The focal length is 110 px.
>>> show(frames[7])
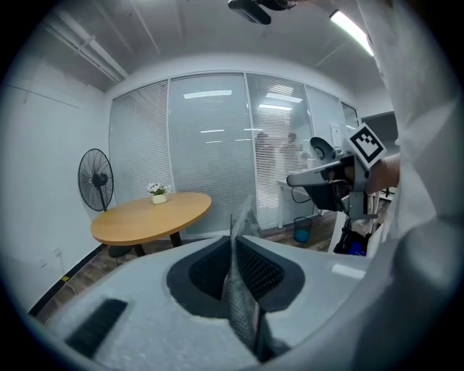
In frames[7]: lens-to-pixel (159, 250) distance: 119 cm
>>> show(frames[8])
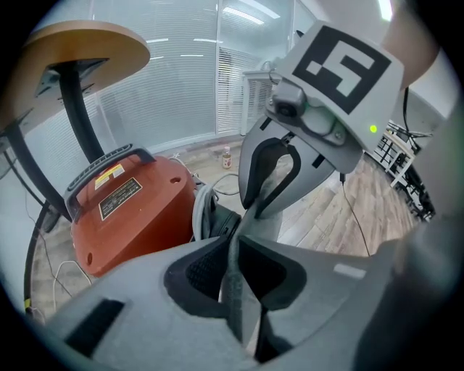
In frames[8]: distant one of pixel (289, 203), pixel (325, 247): pixel (325, 247)
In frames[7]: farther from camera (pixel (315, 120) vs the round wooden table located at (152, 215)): pixel (315, 120)
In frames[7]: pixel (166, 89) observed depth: 112 cm
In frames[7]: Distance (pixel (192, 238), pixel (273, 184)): 145 cm
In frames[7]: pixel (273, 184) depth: 151 cm
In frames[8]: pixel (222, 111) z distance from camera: 110 cm
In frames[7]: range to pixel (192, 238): 149 cm
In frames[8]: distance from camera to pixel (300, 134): 9 cm
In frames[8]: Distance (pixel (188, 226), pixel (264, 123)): 15 cm
